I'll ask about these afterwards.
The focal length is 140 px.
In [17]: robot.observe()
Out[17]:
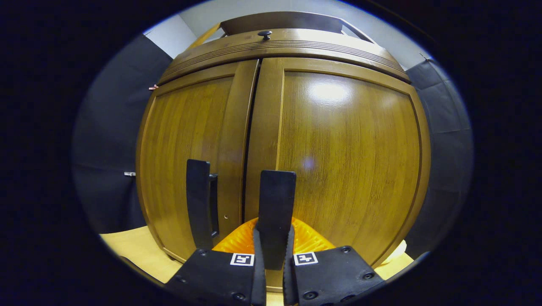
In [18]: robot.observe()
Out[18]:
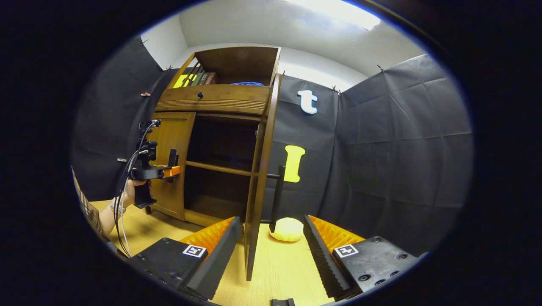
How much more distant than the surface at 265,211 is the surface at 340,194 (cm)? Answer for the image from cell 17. 2.3 centimetres
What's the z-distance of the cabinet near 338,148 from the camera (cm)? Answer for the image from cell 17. 13.0 centimetres
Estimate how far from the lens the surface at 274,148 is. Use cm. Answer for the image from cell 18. 104.2 centimetres
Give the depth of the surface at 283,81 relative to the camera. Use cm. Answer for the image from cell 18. 107.0 centimetres
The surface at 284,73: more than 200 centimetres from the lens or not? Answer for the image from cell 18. no
